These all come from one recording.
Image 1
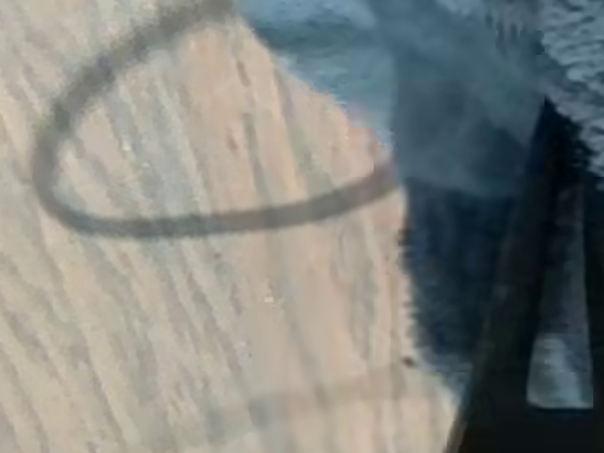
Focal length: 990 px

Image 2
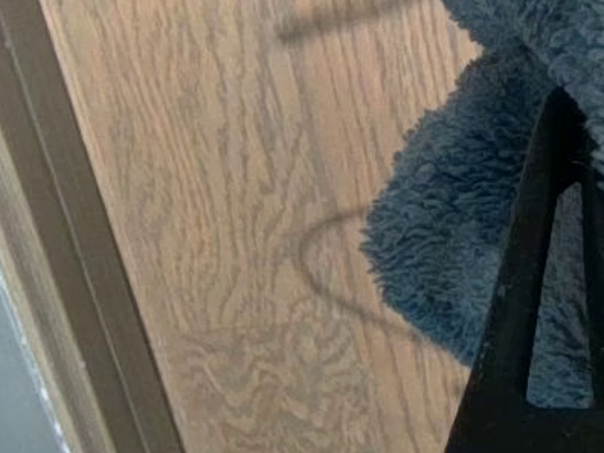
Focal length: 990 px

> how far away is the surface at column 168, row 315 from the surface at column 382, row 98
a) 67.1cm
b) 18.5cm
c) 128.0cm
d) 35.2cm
b)
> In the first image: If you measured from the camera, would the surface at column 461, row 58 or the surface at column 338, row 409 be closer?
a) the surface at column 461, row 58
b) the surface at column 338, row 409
a)
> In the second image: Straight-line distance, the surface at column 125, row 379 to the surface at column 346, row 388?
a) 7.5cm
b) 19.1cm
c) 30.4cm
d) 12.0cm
d)
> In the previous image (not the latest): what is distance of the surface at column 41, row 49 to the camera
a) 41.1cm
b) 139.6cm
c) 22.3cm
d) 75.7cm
c)
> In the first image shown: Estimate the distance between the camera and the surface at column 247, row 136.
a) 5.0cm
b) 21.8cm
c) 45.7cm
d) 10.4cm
b)
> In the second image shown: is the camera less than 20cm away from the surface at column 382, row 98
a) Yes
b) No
b)
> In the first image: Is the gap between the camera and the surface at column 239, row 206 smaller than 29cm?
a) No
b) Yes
b)
